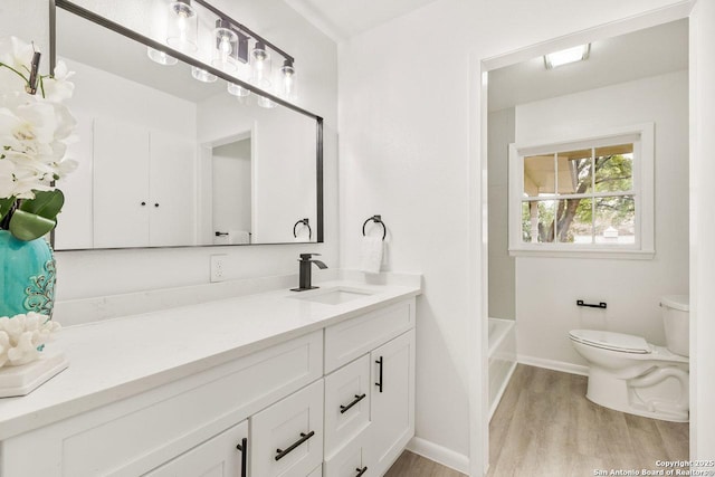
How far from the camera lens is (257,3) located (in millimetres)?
1646

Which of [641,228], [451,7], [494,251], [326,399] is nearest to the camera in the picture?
[326,399]

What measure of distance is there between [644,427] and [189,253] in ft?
9.02

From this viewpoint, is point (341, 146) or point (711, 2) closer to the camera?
point (711, 2)

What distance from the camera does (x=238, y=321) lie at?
1114 millimetres

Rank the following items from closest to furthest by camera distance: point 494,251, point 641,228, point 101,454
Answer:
point 101,454 → point 641,228 → point 494,251

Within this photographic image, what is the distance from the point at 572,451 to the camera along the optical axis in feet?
5.97

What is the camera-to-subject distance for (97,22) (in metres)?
1.11

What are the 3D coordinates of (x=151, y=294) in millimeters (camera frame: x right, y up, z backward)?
(-751, -204, -1229)

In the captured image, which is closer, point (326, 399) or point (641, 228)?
point (326, 399)

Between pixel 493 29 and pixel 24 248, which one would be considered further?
pixel 493 29

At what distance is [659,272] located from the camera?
2523mm

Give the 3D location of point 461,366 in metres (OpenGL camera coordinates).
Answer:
(0.53, -0.65, -1.70)

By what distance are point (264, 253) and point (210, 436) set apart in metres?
0.98

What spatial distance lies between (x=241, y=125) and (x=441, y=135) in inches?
39.3

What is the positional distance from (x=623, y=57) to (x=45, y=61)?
3.06 metres

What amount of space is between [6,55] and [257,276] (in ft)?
3.86

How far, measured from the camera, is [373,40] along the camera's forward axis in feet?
6.59

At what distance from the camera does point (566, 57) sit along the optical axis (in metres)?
2.26

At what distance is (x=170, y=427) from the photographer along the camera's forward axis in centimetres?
75

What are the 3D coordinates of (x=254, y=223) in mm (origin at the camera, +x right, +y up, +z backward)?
(-503, 71, -1641)

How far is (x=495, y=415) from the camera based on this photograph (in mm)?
2211

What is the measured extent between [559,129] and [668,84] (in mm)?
724
